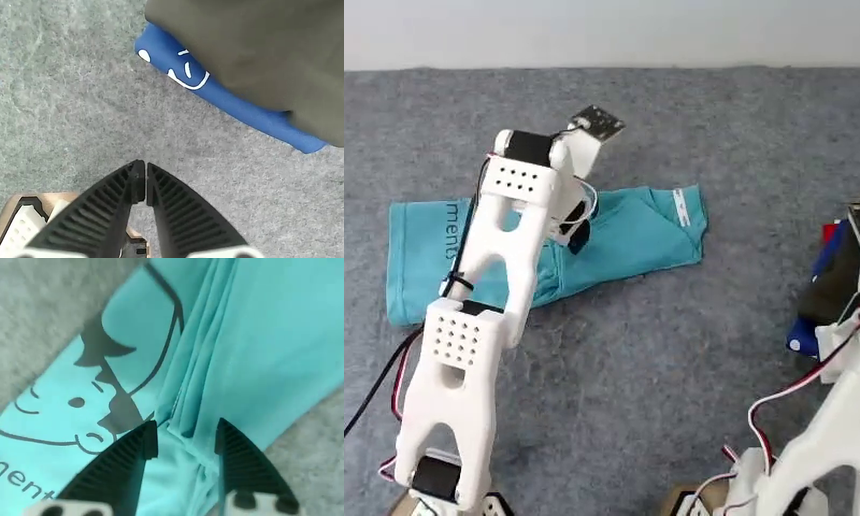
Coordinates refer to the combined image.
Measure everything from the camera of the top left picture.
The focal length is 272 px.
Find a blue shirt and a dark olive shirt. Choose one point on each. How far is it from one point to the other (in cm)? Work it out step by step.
Blue shirt: at (231, 103), depth ≈ 18.1 cm
Dark olive shirt: at (255, 39), depth ≈ 15.3 cm
Gap across the image ≈ 3.4 cm
Depth gap = 18.1 − 15.3 = 2.8 cm
Distance = √(gap across the image² + depth gap²) = √(3.4² + 2.8²) = 4.4 cm
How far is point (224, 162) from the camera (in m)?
0.256
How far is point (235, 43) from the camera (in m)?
0.155
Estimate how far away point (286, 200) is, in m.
0.275
